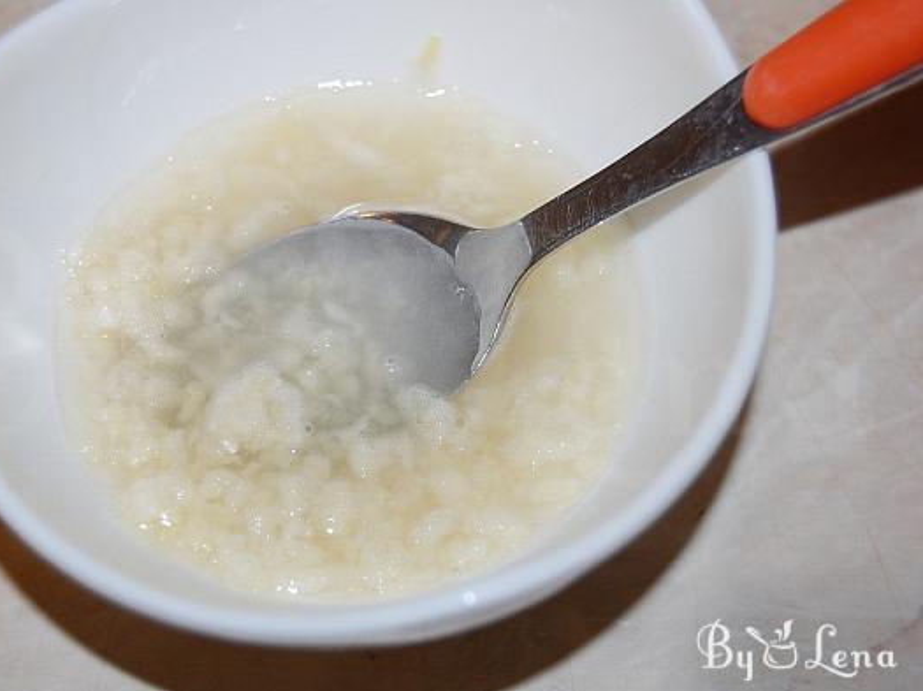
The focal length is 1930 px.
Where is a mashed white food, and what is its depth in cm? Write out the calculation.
Position in the image: (312, 385)
Edge pixels: (69, 327), (628, 391)
Span in the image = √((628 − 69)² + (391 − 327)²) = 563 px
Real span ≈ 8.2 cm
Depth = focal length × real span ÷ span in the image = 1930 × 8.2 ÷ 563 = 28.1 cm
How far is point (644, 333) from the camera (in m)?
0.280
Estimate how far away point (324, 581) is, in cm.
25.9
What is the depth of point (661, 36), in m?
0.278
